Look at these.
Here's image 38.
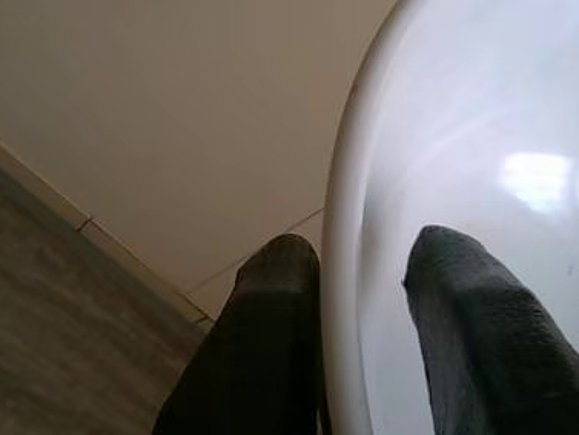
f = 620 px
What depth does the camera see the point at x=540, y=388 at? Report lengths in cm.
Around 6.0cm
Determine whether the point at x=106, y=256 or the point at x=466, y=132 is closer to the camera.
The point at x=466, y=132
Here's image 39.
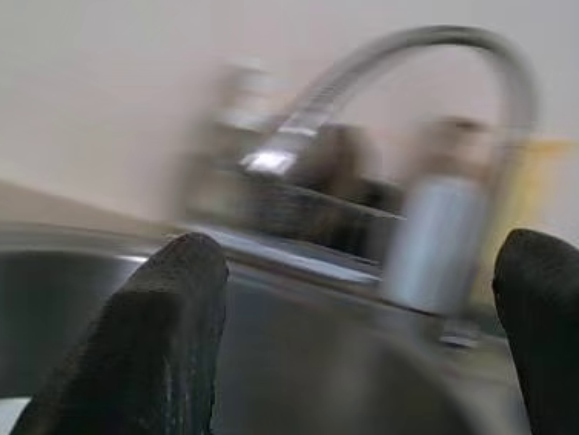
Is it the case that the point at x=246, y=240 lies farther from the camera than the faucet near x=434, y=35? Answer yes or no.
Yes
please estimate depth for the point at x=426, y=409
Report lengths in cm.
Around 43.8cm
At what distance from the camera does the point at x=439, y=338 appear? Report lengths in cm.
Around 52.8cm
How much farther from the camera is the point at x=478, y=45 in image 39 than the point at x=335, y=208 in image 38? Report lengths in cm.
39.6cm
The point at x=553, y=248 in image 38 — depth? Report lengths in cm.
Around 14.6cm
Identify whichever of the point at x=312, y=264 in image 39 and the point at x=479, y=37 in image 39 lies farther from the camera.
The point at x=312, y=264 in image 39
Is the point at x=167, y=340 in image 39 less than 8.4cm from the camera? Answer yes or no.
Yes
